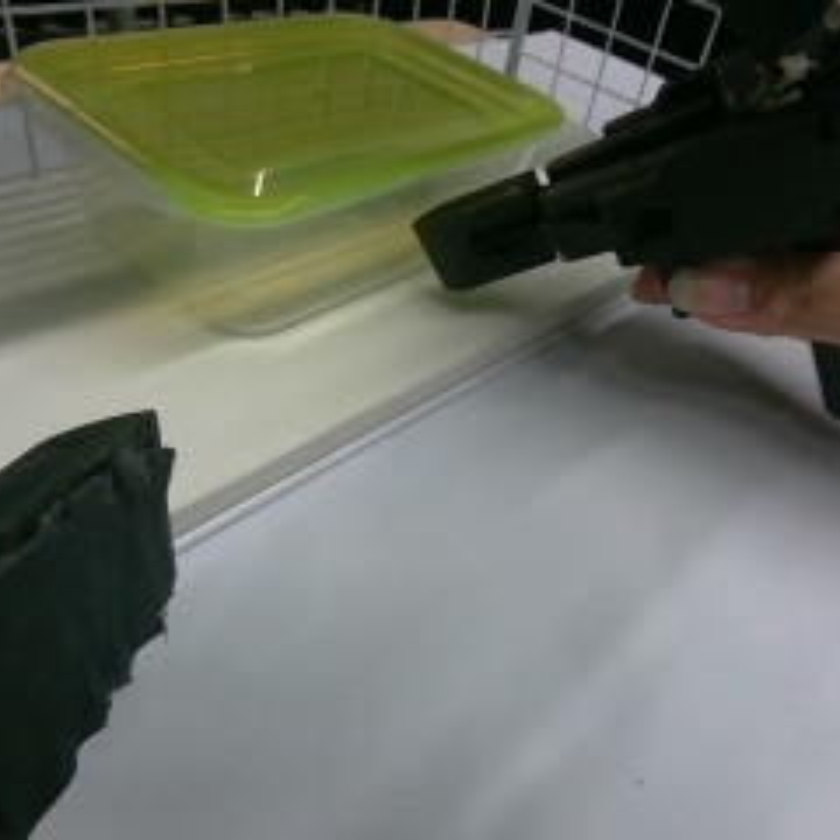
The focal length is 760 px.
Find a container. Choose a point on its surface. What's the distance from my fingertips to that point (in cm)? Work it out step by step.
Where the fingertips would meet: pixel (527, 471), depth ≈ 11.4 cm
Container: pixel (253, 117), depth ≈ 29.2 cm
Ahead = object depth − fingertip depth = 29.2 − 11.4 = 17.8 cm
Right of the fingertips ≈ -9.0 cm
Down from the fingertips ≈ -12.4 cm
Straight-line distance = √(ahead² + right² + down²) = √(17.8² + (-9.0)² + (-12.4)²) = 23.5 cm
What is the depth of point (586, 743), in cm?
16.5
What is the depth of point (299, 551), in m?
0.188
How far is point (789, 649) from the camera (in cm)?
19.3
